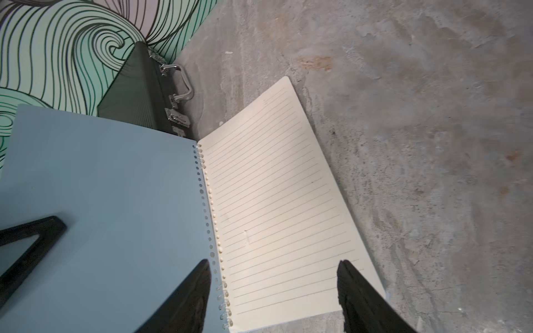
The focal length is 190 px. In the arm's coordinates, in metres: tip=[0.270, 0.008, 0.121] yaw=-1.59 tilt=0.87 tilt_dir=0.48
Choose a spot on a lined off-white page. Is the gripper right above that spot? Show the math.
Lined off-white page: at (286, 231)
Spot straight below the gripper: (329, 246)
Gap right in the image ≈ -0.049 m
Gap up in the image ≈ 0.012 m
Image right, in the arm's axes = (cos(yaw), sin(yaw)) = (cos(-1.59), sin(-1.59)) = (-0.019, -1.000)
Image up, in the arm's axes = (-sin(yaw), cos(yaw)) = (1.000, -0.019)
Move = gap right × image right + gap up × image up = -0.049 × (-0.019, -1.000) + 0.012 × (1.000, -0.019) = (0.013, 0.049) m
Goal = tip + move = (0.270, 0.008) + (0.013, 0.049) = (0.283, 0.057) m
Length of the move = √(0.013² + 0.049²) = 0.051 m
Lined up (within 0.02 m)? 0.051 ≥ 0.02, so no
